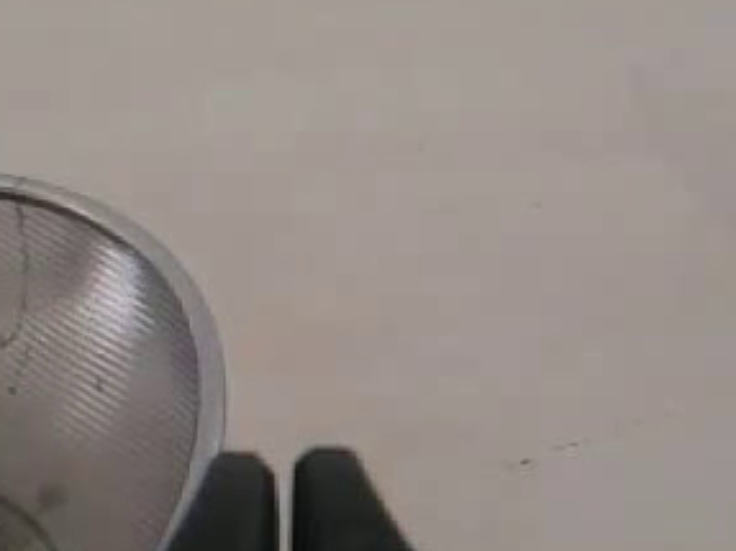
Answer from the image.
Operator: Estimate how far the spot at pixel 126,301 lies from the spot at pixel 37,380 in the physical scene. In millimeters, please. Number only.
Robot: 46
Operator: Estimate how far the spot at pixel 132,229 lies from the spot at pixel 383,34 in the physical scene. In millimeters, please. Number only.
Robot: 239
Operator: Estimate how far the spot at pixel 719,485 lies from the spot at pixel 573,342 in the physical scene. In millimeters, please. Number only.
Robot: 65
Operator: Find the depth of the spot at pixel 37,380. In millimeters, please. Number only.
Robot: 362
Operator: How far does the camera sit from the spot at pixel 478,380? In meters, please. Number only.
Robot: 0.374
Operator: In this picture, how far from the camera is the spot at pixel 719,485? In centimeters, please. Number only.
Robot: 33.4
